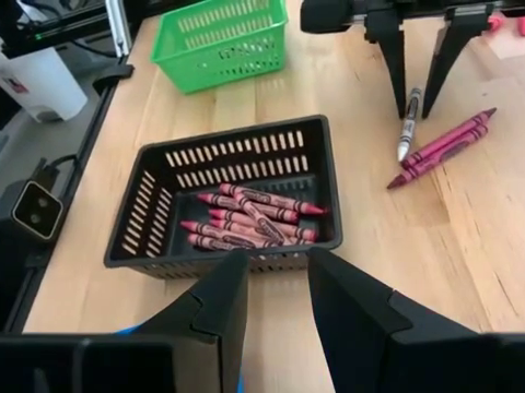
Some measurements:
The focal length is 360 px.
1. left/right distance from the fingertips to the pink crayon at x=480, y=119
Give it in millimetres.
About 173 millimetres right, I think.
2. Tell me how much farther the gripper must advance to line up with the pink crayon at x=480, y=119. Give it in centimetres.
18.7 centimetres or so.
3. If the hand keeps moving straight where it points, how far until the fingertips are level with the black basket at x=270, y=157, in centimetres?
Approx. 18.6 centimetres.
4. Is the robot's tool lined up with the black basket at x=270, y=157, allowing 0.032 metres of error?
Yep
